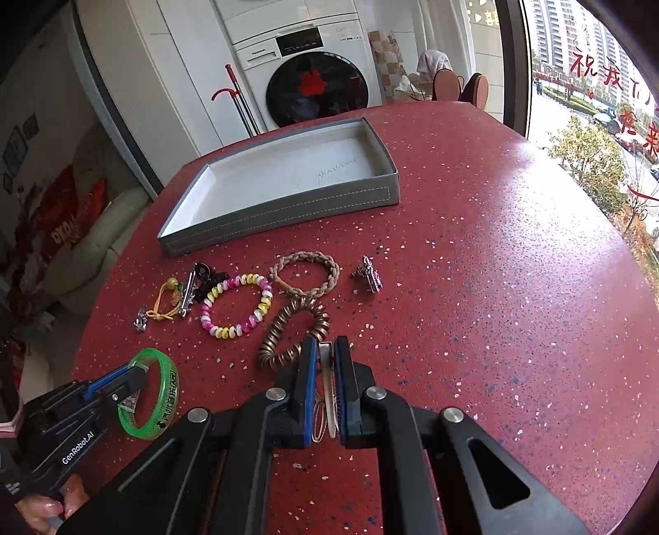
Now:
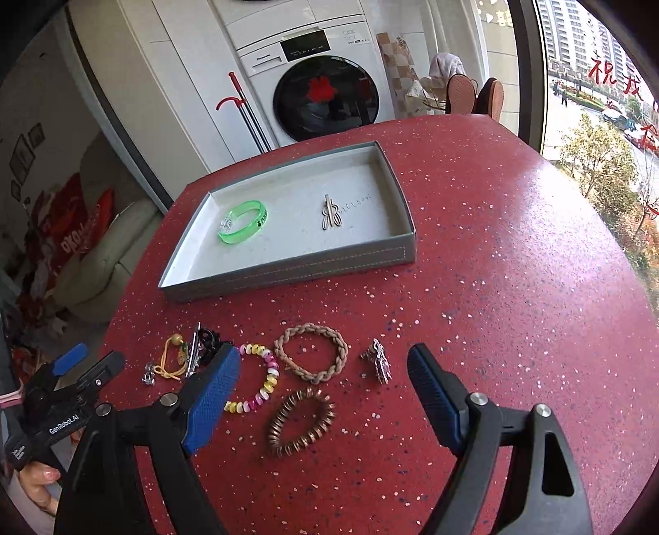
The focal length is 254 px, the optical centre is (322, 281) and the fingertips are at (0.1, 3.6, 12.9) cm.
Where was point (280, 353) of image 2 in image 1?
[275, 277]
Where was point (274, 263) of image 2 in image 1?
[270, 202]
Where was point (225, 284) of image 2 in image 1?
[223, 228]
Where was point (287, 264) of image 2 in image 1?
[282, 203]
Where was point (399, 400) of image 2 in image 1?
[391, 311]
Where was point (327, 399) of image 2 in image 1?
[320, 309]
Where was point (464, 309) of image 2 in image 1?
[446, 237]
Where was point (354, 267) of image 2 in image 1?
[343, 207]
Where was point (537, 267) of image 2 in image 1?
[512, 210]
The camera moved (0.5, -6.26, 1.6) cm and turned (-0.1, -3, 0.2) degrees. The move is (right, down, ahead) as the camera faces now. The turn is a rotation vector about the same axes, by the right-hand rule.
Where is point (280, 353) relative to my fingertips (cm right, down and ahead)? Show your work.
Same point in image 1: (275, 277)
Lens distortion: small
With the camera's turn undone = (275, 277) rotated by (0.1, 3, -0.2) degrees = (289, 277)
Parallax in y = 277 − 353 = -76 px
Pixels from centre = 277 − 281 = -4 px
Depth = (focal length × move down − pixels from centre × move ahead) / parallax = (254 × (-6.26) − (-4) × 1.6) / (-76) = (-1590.04 − (-6.4)) / (-76) = -1583.64 / (-76) = 20.8 cm
Right of the camera ≈ -3.6 cm
Down from the camera ≈ 6.2 cm
From the fingertips = (right, down, depth) − fingertips = (-3.6, 6.2, 20.8) − (0.1, 3.6, 12.9) = (-3.7, 2.6, 7.9) cm
Between the fingers? no
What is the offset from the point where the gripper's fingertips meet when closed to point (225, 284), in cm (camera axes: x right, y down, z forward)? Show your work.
Same point in image 1: (223, 228)
Lens distortion: too large to triangulate
Estimated depth ≈ 25.2 cm
Right of the camera ≈ -10.2 cm
Down from the camera ≈ 0.4 cm
From the fingertips = (right, down, depth) − fingertips = (-10.2, 0.4, 25.2) − (0.1, 3.6, 12.9) = (-10.3, -3.2, 12.3) cm
Between the fingers? no
